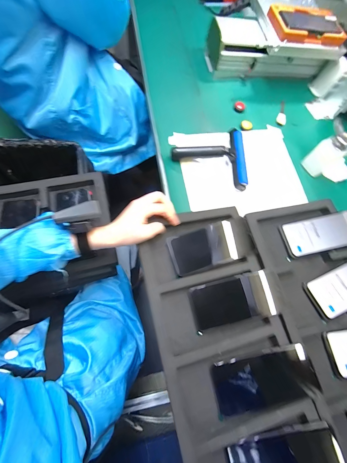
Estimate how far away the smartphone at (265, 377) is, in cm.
34.5
